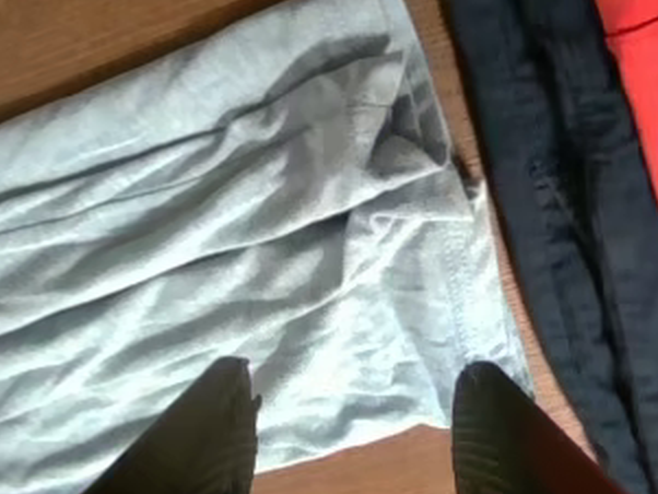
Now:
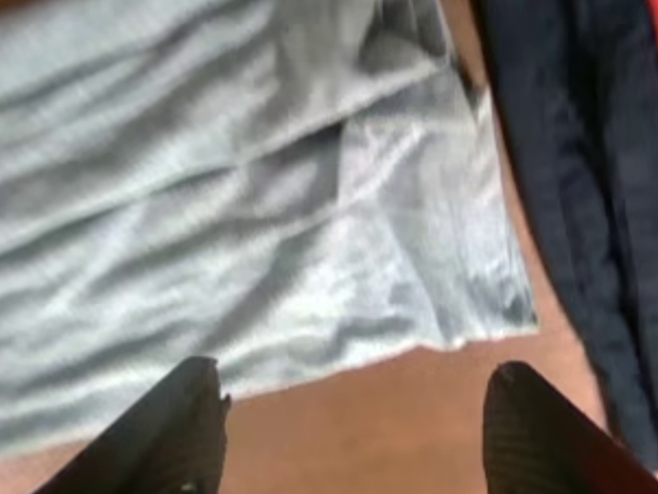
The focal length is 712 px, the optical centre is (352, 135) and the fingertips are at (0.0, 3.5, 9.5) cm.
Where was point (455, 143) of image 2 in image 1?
[453, 230]
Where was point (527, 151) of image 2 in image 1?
[522, 239]
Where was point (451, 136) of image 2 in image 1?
[449, 224]
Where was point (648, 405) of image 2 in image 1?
[646, 484]
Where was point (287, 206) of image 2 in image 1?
[294, 289]
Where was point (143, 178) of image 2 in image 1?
[163, 258]
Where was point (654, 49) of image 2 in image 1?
[635, 143]
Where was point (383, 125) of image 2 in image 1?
[386, 214]
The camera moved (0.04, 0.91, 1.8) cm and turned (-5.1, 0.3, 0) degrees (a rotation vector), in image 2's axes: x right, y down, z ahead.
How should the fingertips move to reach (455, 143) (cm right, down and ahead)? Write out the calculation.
Match in image 1: (453, 230)
Lens distortion: small
Corrected for the turn = (453, 230) rotated by (5.1, -0.3, 0) degrees = (448, 166)
Disparity in y = 166 - 143 = 23 px
Pixels from centre = 166 - 135 = 31 px
Depth = (focal length * move down - pixels from centre * move ahead) / disparity = (712 * 0.91 - 31 * 1.8) / 23 = (647.92 - 55.8) / 23 = 592.12 / 23 = 25.7 cm
Right of the camera = (x - centre x) * depth / focal length = (455 - 352) * 25.7 / 712 = 3.7 cm
Down from the camera = (y - centre y) * depth / focal length = (143 - 135) * 25.7 / 712 = 0.3 cm
From the fingertips = (right, down, depth) - fingertips = (3.7, 0.3, 25.7) - (0.0, 3.5, 9.5) = (3.7, -3.2, 16.2) cm
Between the fingers? no
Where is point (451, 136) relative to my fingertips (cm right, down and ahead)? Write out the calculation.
Match in image 1: (449, 224)
Lens distortion: small
Corrected for the turn = (449, 224) rotated by (5.1, -0.3, 0) degrees = (445, 160)
Disparity in y = 160 - 136 = 24 px
Pixels from centre = 160 - 135 = 25 px
Depth = (focal length * move down - pixels from centre * move ahead) / disparity = (712 * 0.91 - 25 * 1.8) / 24 = (647.92 - 45) / 24 = 602.92 / 24 = 25.1 cm
Right of the camera = (x - centre x) * depth / focal length = (451 - 352) * 25.1 / 712 = 3.5 cm
Down from the camera = (y - centre y) * depth / focal length = (136 - 135) * 25.1 / 712 = 0.0 cm
From the fingertips = (right, down, depth) - fingertips = (3.5, 0.0, 25.1) - (0.0, 3.5, 9.5) = (3.5, -3.5, 15.6) cm
Between the fingers? no
